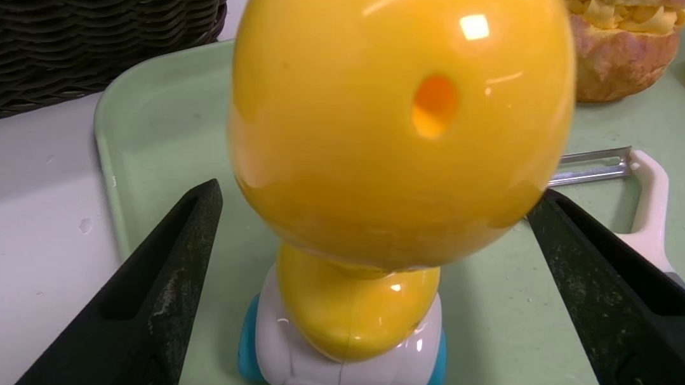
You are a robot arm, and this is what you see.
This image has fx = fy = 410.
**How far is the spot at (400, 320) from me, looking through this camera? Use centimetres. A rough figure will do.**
It's about 9 centimetres away.

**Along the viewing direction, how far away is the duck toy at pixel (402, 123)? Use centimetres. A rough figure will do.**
5 centimetres, roughly.

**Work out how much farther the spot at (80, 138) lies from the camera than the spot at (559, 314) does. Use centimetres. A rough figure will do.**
4 centimetres behind.

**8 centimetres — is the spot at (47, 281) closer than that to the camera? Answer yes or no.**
no

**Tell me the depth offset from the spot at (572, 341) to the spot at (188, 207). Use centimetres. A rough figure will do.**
Estimated -3 centimetres.

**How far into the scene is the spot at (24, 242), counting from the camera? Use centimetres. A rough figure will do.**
It's about 15 centimetres away.

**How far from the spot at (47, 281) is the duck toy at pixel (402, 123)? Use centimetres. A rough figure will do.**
I'd say 15 centimetres.

